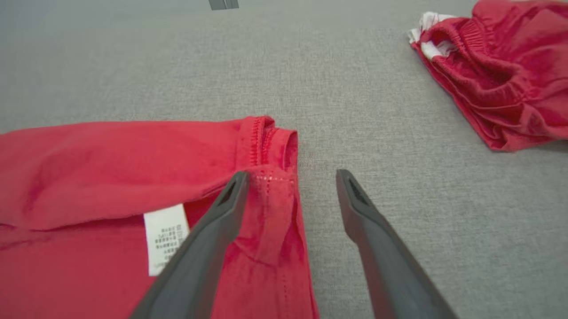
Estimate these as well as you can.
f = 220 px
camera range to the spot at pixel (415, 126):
17 centimetres
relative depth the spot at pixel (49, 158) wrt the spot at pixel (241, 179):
5 centimetres
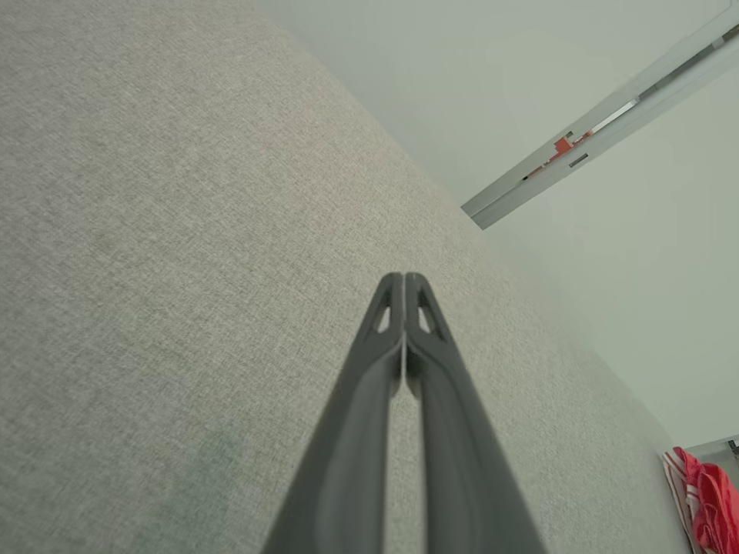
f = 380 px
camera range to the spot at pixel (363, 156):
34 centimetres
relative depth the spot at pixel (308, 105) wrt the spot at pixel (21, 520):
20 centimetres
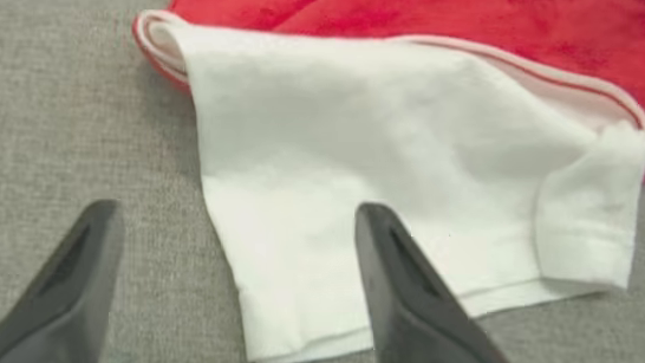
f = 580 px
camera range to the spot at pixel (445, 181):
18 centimetres
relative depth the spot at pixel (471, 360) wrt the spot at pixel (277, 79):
-8 centimetres
